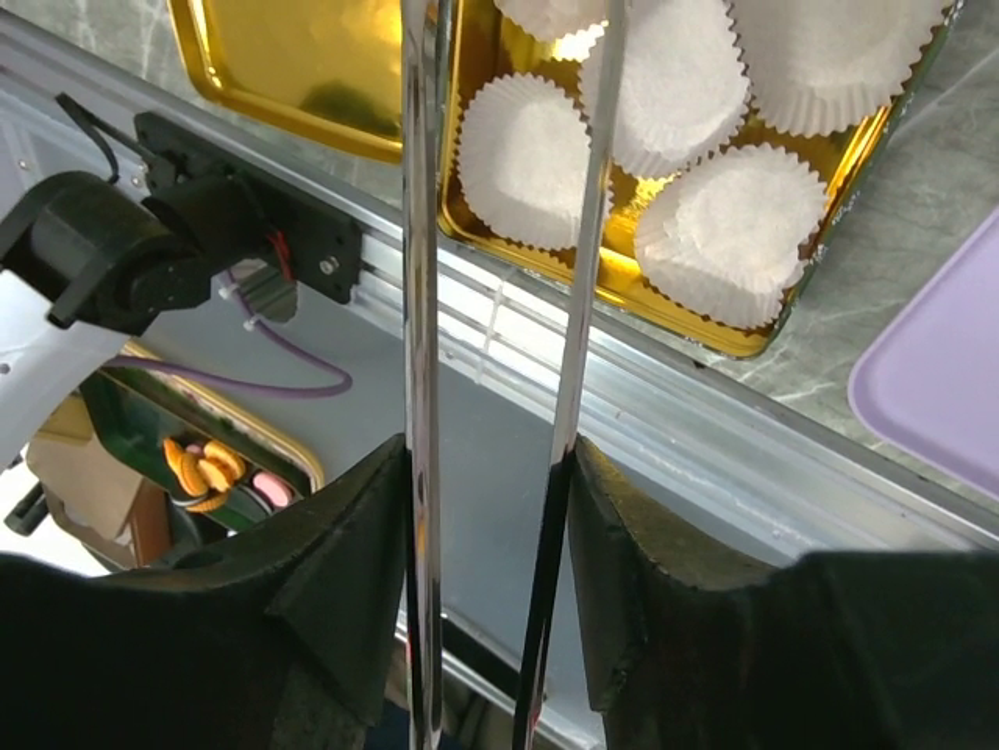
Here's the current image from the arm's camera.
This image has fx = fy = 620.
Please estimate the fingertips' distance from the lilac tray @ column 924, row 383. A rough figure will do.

About 24 cm

